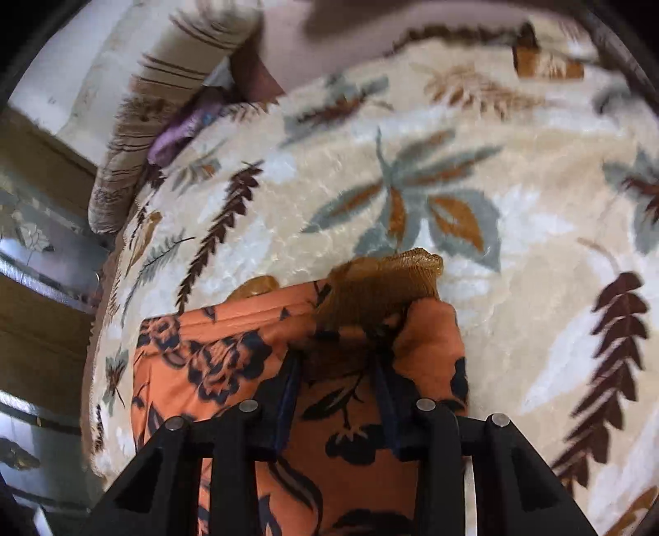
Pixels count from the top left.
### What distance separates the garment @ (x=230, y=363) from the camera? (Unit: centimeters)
Close to 12.9 cm.

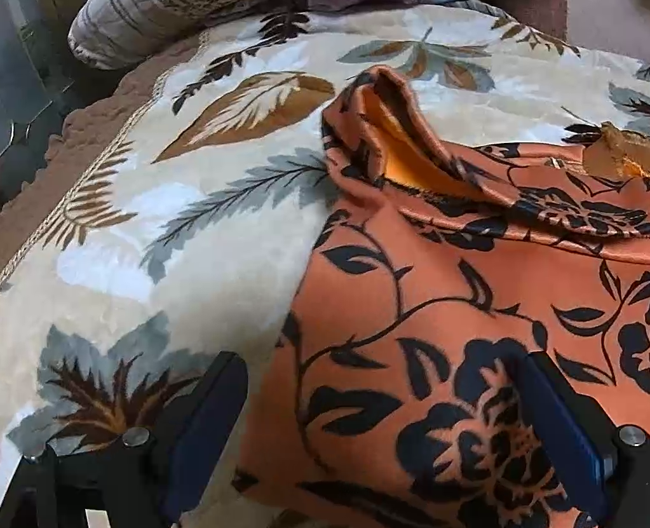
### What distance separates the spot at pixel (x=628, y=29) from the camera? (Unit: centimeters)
Close to 31.0 cm.

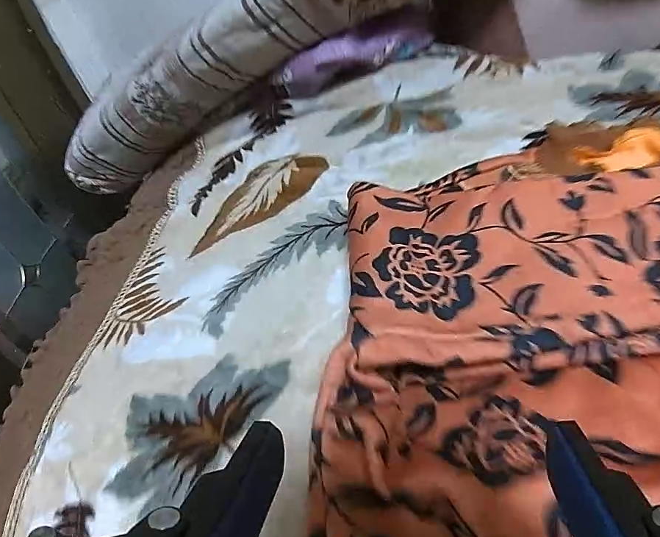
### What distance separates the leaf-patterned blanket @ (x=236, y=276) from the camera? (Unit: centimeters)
Close to 39.8 cm.

